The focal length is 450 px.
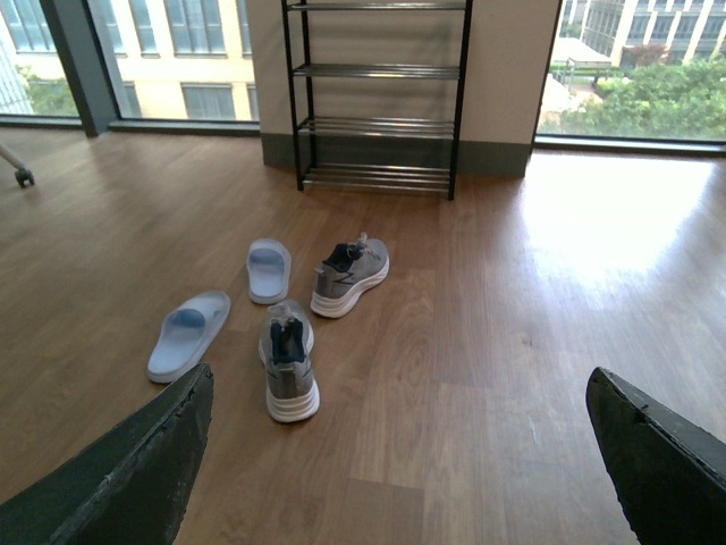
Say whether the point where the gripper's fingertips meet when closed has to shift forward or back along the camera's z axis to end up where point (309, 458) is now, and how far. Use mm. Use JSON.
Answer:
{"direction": "forward", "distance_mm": 564}

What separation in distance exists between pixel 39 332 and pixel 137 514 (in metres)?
1.04

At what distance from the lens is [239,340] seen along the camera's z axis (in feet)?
2.88

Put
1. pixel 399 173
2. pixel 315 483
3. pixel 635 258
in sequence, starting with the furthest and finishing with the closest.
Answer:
1. pixel 399 173
2. pixel 635 258
3. pixel 315 483

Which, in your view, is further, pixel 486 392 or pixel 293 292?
pixel 293 292

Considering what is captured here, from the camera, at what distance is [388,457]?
666 millimetres

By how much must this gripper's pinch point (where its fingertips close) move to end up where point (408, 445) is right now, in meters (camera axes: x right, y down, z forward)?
(0.062, 0.231, 0.582)

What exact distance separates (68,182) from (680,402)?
187.1 cm

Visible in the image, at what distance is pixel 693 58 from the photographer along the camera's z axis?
5.416 ft

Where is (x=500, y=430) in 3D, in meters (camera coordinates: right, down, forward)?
(0.215, 0.239, 0.703)

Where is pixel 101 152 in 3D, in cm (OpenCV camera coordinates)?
(-109.4, -52.3, 187.5)

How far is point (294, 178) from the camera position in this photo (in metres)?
1.62

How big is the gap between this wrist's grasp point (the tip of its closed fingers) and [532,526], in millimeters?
604

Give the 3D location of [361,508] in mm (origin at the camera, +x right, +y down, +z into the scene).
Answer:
(-2, 309, 603)

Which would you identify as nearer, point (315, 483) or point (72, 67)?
point (315, 483)

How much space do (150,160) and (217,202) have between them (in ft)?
1.86

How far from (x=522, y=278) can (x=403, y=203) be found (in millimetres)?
507

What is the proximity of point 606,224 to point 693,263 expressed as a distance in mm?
258

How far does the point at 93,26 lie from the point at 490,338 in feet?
7.07

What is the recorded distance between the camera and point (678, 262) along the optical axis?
45.18 inches

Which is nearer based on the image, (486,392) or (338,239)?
(486,392)

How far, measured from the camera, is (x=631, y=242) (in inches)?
48.80

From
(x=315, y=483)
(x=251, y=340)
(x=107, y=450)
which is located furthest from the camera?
(x=251, y=340)

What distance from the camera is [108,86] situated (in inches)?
81.28

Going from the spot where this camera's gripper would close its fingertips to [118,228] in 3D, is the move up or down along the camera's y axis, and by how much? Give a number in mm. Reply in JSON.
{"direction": "up", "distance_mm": 163}

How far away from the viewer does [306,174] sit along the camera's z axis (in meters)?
1.61

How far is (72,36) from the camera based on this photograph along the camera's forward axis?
6.156 ft
